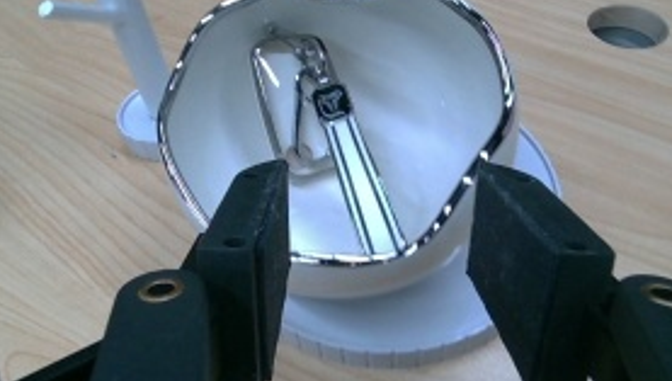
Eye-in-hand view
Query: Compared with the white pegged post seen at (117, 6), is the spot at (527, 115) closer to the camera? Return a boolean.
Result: False
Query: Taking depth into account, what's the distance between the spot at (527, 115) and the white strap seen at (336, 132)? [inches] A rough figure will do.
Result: 5 inches.
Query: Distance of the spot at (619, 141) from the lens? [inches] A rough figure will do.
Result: 11 inches.
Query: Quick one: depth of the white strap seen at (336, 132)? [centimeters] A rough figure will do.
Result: 22 centimeters.
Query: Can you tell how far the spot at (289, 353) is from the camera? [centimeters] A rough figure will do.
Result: 23 centimeters.
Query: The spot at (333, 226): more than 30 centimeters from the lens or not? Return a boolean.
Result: False
